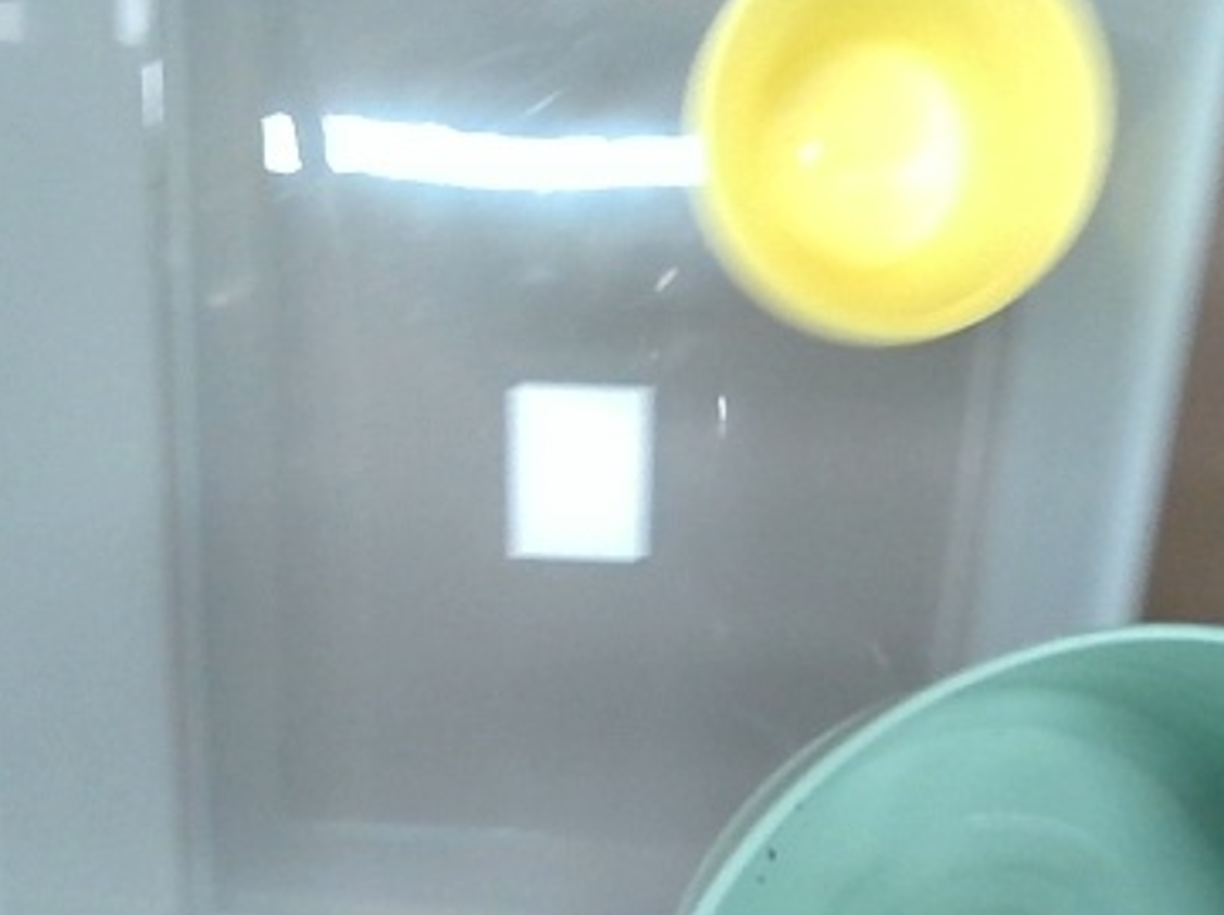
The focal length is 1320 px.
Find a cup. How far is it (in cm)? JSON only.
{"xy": [900, 103], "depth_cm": 31.9}
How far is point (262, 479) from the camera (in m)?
0.350
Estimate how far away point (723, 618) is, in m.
0.360
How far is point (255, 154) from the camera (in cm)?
32.6
